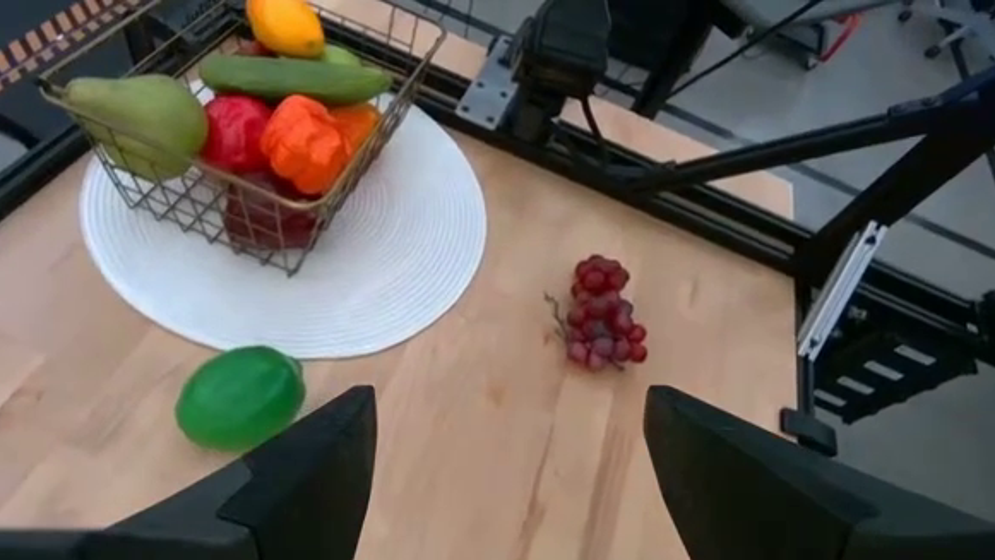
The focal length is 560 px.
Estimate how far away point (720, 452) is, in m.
0.08
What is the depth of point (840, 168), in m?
2.35
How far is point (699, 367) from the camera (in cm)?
54.0
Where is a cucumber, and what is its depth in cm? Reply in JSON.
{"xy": [269, 77], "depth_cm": 47.4}
